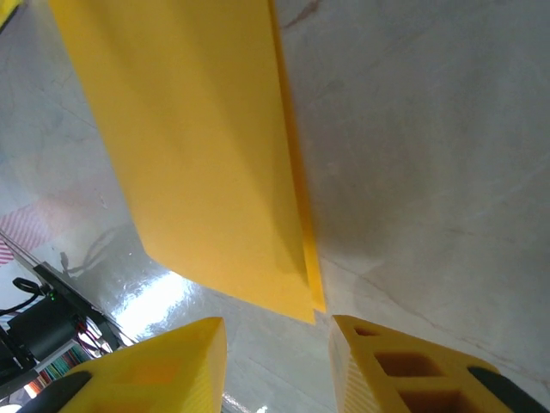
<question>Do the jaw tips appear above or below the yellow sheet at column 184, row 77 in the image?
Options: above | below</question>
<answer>below</answer>
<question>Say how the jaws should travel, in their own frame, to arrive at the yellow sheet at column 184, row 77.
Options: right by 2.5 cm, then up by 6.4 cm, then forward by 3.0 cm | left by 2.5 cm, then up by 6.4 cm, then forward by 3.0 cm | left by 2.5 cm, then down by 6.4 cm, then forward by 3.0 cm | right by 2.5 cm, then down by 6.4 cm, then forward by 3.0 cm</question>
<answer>left by 2.5 cm, then up by 6.4 cm, then forward by 3.0 cm</answer>
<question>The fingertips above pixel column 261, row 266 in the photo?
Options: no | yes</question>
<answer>no</answer>
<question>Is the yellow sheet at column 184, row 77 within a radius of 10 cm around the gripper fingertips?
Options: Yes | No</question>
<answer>Yes</answer>
